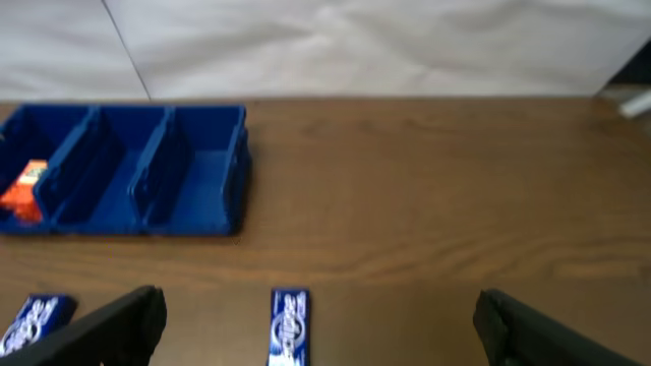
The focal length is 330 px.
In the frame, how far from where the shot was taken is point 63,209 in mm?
368

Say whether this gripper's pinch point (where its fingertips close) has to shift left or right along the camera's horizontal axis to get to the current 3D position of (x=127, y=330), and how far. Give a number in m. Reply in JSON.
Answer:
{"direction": "left", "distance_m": 0.049}

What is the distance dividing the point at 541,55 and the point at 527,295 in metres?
0.403

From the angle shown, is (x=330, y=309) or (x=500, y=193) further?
(x=500, y=193)

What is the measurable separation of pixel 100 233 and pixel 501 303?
444 mm

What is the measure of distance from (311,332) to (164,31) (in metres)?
0.458

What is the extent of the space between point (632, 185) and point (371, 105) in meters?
0.392

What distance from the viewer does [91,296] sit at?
1.147 ft

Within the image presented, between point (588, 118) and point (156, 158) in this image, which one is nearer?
point (156, 158)

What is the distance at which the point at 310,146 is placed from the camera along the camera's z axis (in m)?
0.506

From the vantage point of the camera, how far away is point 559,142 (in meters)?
0.521

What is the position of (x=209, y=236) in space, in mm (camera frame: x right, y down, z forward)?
(-138, 60, 400)

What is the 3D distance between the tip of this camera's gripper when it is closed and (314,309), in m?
0.261

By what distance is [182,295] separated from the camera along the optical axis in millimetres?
352

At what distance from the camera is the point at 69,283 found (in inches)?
14.14

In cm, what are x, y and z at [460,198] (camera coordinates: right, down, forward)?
(18.2, 1.7, 44.3)

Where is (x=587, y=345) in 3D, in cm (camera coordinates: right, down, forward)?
(5.4, 3.2, 6.7)

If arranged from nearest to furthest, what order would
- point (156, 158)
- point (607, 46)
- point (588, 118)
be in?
1. point (156, 158)
2. point (607, 46)
3. point (588, 118)

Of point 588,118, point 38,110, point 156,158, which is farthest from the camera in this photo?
point 588,118

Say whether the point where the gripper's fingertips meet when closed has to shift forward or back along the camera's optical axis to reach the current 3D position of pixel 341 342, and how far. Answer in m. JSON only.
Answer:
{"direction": "forward", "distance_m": 0.222}

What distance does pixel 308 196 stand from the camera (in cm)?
44.2

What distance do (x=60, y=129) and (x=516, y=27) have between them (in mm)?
683

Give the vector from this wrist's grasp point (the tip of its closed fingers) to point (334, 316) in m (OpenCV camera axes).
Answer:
(0.010, 0.102, 0.238)

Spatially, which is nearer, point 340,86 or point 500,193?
point 500,193

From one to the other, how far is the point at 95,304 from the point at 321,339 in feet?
0.782

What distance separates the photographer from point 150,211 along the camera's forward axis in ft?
1.209

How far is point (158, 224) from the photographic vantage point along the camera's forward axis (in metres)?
0.383
